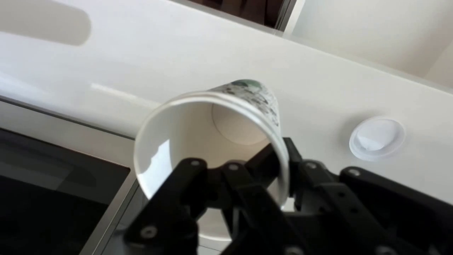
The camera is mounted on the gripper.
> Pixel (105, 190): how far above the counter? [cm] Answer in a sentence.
Its height is 14.5 cm.
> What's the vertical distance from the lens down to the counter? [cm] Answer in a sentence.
It's 39.0 cm up.
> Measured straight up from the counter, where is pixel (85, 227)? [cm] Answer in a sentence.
Its height is 20.5 cm.
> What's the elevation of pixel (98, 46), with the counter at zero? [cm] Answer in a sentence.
Its height is 0.0 cm.
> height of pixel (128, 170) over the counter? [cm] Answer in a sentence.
It's 10.3 cm up.
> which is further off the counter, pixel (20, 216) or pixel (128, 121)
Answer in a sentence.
It's pixel (20, 216).
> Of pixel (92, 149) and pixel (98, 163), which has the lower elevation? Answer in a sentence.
It's pixel (92, 149).
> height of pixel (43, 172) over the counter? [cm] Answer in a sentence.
Its height is 13.9 cm.
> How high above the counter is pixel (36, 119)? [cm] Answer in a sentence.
Its height is 2.6 cm.
